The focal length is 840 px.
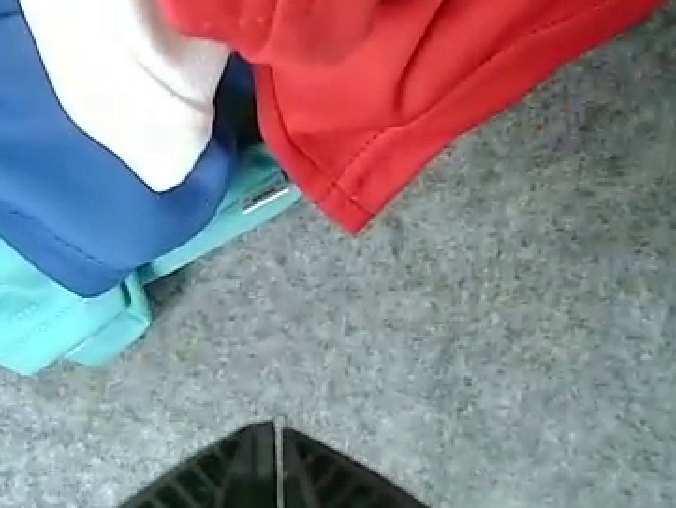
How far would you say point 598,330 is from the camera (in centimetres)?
23.0

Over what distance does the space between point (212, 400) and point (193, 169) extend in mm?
89

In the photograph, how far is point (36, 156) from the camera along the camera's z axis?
0.636 feet

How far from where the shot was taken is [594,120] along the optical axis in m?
0.23

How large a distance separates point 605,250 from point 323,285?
7.8 cm

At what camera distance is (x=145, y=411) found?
0.848 ft

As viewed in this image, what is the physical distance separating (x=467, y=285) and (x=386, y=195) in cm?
3.4

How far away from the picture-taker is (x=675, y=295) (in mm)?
226

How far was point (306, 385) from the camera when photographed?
0.25 meters

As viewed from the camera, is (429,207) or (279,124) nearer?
(279,124)

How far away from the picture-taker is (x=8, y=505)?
10.66 inches

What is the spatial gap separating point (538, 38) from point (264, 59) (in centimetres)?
10.8

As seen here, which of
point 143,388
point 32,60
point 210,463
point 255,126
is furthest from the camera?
point 143,388

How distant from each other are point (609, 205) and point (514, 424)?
0.214ft

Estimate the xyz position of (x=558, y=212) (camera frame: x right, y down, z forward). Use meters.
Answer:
(0.059, -0.011, 0.229)

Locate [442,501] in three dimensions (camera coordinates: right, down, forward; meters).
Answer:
(0.031, 0.072, 0.243)

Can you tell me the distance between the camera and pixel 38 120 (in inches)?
7.56

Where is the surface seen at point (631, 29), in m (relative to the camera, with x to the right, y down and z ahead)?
(0.075, -0.057, 0.222)

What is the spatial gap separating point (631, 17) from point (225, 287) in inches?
5.11

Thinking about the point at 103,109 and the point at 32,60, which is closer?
the point at 103,109

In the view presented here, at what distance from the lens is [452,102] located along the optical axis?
0.21 metres

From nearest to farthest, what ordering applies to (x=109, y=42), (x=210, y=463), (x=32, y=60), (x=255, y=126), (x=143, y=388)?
(x=210, y=463) → (x=109, y=42) → (x=32, y=60) → (x=255, y=126) → (x=143, y=388)

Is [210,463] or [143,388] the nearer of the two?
[210,463]
